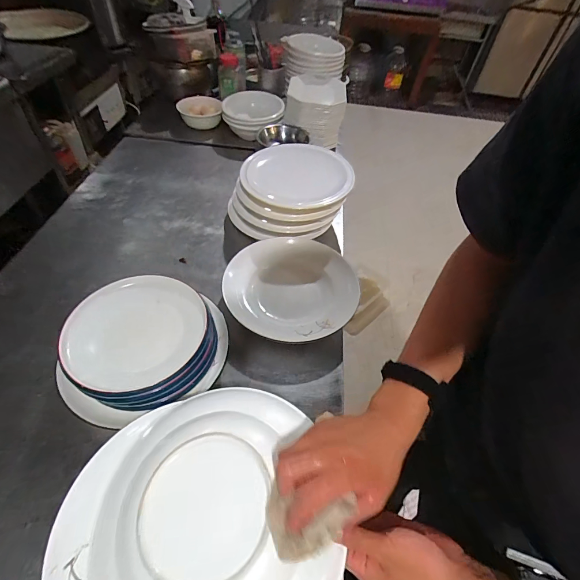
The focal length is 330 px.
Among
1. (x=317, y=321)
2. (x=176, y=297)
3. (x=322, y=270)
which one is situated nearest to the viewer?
(x=176, y=297)

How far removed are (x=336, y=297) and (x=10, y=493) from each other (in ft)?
2.187

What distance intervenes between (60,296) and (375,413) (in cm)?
73.7

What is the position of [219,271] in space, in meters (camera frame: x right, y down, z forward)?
(-0.181, -0.048, 0.845)

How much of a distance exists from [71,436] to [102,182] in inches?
30.30

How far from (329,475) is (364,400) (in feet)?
3.936

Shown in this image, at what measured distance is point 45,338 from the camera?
691mm

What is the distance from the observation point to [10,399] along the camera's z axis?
591 millimetres

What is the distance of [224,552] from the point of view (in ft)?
1.091

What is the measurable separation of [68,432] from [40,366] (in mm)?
153

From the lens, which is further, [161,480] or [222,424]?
[222,424]

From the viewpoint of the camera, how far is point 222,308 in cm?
75.8

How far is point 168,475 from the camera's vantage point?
378 millimetres

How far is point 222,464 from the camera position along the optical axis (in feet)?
1.256

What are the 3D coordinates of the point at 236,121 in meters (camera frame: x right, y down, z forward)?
(-0.207, -0.646, 1.271)

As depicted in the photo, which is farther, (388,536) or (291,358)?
(291,358)

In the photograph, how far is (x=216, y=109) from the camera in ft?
4.039

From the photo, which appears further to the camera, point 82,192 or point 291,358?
point 82,192

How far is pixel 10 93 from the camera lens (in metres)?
1.489

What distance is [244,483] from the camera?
0.370 metres

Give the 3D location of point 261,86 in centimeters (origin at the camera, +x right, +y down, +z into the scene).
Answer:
(-11.1, -79.3, 128.9)

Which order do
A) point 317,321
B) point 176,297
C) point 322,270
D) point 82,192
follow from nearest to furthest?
1. point 176,297
2. point 317,321
3. point 322,270
4. point 82,192

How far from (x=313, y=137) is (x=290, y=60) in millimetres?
369
